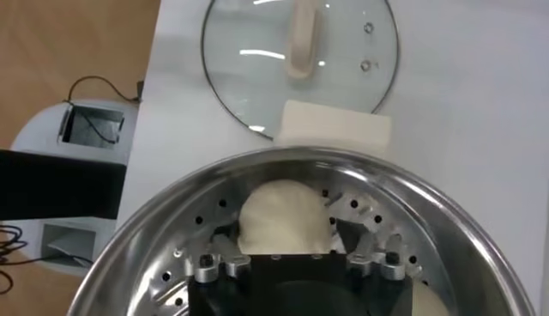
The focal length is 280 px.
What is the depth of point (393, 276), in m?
0.147
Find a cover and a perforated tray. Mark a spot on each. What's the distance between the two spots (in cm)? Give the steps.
Cover: pixel (300, 59), depth ≈ 36.0 cm
Perforated tray: pixel (172, 257), depth ≈ 24.4 cm
Offset in the image plane ≈ 24.5 cm
Depth offset = 36.0 − 24.4 = 11.6 cm
Total distance = √(offset in the image plane² + depth offset²) = √(24.5² + 11.6²) = 27.1 cm
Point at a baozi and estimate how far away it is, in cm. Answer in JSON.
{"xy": [283, 216], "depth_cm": 22.8}
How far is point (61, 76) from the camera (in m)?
1.139
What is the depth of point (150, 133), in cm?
39.8
